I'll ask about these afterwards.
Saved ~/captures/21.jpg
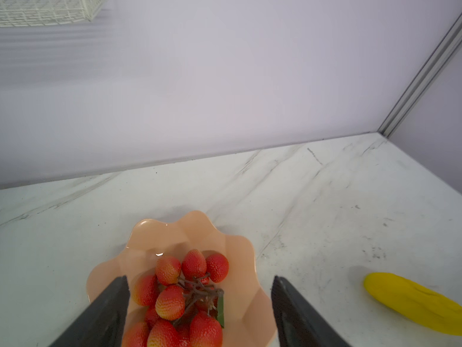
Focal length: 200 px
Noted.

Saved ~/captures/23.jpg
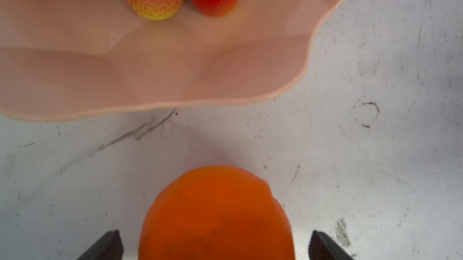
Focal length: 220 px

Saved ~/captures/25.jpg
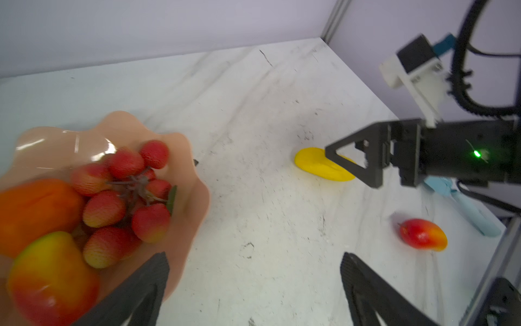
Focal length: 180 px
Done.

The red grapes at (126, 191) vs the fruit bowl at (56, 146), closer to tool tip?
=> the red grapes
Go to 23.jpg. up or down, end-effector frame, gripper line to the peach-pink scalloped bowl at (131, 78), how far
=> 0.057 m up
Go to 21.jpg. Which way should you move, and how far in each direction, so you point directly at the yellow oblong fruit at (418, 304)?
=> 0.314 m right, 0.197 m down
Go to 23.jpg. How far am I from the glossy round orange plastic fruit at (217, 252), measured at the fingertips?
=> around 0.016 m
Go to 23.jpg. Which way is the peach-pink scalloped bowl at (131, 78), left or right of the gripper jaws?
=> left
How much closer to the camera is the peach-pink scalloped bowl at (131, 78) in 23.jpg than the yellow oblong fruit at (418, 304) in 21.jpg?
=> 0.180 m
